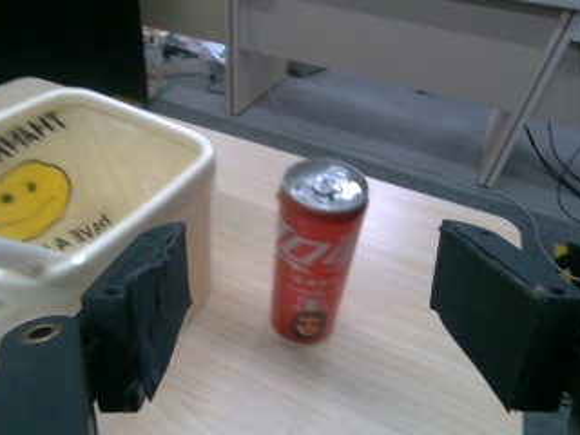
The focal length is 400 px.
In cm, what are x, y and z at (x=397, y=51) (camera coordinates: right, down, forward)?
(39.8, -61.5, 147.0)

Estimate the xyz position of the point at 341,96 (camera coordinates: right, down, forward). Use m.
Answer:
(0.279, -0.656, 2.153)

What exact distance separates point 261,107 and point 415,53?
2.642ft

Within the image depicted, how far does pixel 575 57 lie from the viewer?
1273mm

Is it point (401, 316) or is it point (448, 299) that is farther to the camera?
point (401, 316)

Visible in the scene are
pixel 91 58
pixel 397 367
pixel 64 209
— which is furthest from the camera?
pixel 91 58

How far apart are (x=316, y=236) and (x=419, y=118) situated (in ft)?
6.482

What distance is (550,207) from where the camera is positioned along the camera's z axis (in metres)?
1.574

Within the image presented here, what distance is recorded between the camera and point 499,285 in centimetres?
7.6

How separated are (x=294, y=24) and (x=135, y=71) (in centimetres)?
64.3

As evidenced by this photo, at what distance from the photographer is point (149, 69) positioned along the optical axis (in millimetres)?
2183

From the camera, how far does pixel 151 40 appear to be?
2.423 metres

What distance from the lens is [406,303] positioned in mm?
366

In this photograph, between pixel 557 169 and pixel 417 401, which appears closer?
pixel 417 401

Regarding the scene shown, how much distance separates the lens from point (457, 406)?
299 mm

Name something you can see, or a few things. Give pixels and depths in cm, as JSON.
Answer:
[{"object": "cream square tub", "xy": [191, 182], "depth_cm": 24.2}, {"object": "light wooden table", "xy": [397, 372], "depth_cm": 31.5}, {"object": "red soda can", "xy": [319, 249], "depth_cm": 24.7}]

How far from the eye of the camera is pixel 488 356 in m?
0.079

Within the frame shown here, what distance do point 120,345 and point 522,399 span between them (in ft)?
0.235
